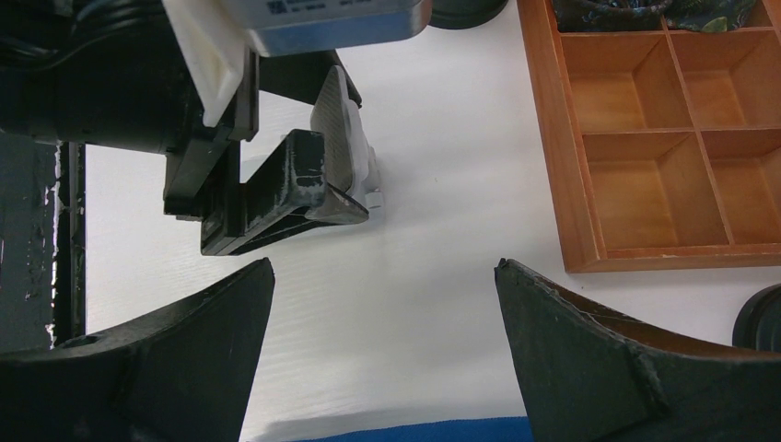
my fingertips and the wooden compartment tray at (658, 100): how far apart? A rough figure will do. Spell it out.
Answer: twenty-nine centimetres
